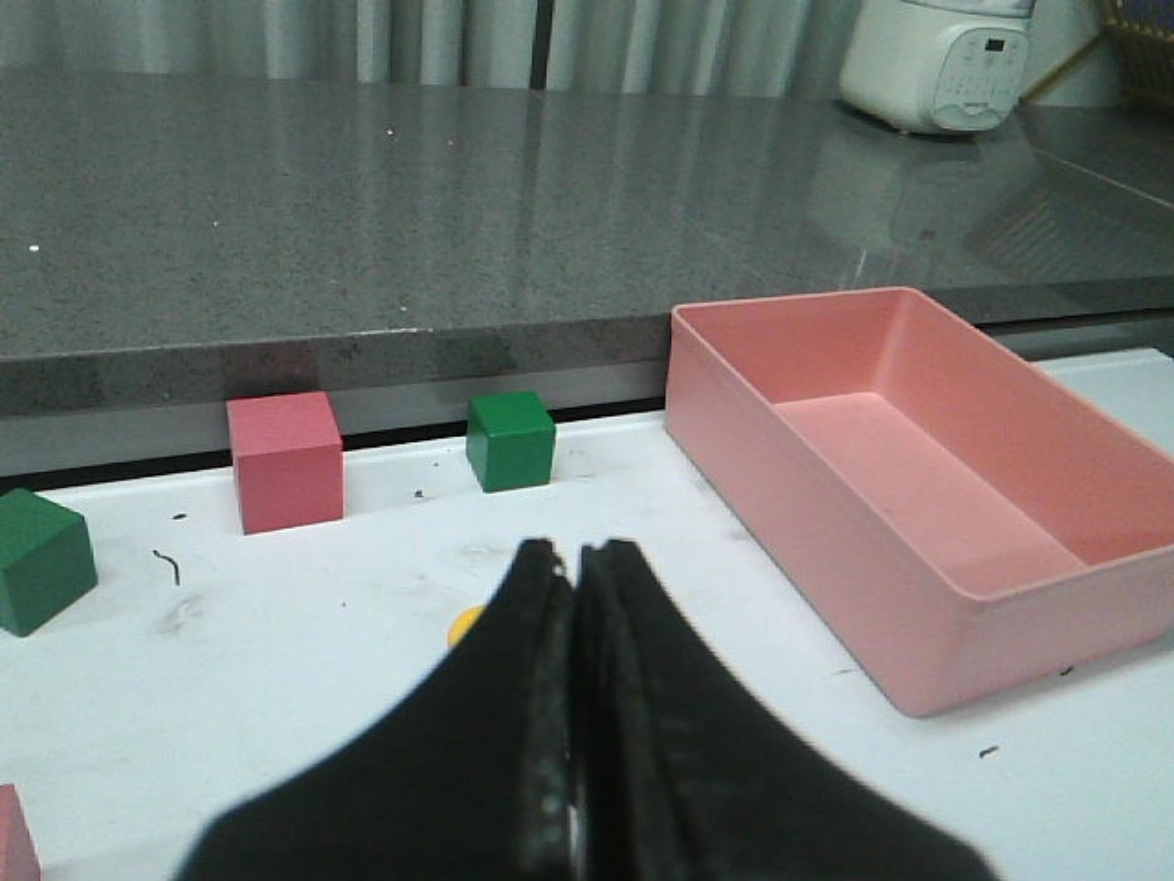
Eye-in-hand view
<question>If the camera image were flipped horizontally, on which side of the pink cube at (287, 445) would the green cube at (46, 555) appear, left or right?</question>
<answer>right</answer>
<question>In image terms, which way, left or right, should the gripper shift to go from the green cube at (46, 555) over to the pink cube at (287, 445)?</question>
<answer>right</answer>
